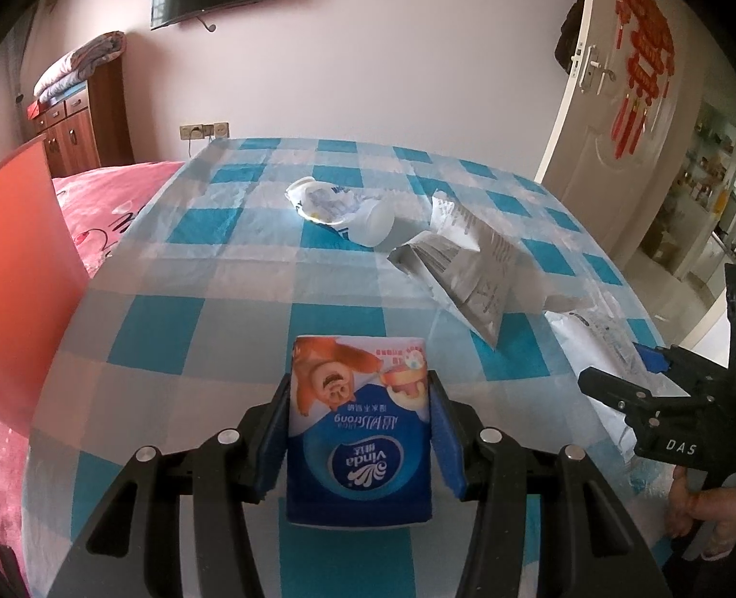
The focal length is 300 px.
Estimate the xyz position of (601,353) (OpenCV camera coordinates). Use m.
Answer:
(0.151, 0.034, 0.145)

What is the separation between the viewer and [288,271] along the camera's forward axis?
195 mm

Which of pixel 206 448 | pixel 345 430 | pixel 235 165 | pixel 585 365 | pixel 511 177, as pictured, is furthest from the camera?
pixel 511 177

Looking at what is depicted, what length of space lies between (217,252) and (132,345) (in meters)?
0.095

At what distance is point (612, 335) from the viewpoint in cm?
16.2

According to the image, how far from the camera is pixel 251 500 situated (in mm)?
58

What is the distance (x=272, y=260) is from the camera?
0.658 ft

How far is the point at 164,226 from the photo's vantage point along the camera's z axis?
8.21 inches

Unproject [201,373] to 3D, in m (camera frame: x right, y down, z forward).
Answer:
(-0.087, 0.039, 0.134)

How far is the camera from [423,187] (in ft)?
1.074

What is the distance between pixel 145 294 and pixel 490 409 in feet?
0.751

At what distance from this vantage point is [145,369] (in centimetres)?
12.6

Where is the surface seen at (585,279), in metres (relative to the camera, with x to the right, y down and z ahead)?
(0.243, -0.022, 0.264)

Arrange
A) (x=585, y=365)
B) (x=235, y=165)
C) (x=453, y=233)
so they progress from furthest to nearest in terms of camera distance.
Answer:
1. (x=235, y=165)
2. (x=453, y=233)
3. (x=585, y=365)

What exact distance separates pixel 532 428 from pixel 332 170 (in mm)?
319

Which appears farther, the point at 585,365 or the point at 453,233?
the point at 453,233

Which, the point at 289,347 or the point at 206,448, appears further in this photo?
the point at 289,347

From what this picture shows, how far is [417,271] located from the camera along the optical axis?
0.596 ft

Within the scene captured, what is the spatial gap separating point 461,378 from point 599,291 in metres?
0.234

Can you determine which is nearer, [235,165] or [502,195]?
[235,165]

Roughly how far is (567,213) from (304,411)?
0.503m

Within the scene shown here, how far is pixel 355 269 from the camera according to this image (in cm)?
20.7

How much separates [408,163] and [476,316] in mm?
282
